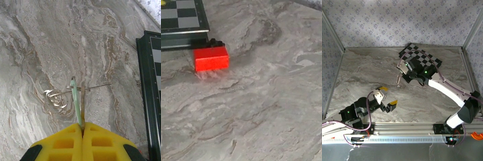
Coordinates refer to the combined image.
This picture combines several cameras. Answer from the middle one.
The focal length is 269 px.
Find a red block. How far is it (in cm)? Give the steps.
Pixel: (212, 58)
Edge pixels: (194, 61), (229, 57)
Size in the image = √((229 − 194)² + (61 − 57)²) = 35 px
Actual size ≈ 6.2 cm
Distance from the camera = focal length × actual size / size in the image = 269 × 6.2 / 35 = 47.7 cm
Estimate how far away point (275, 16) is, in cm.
66.4
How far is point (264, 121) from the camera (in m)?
0.401
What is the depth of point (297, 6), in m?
0.711
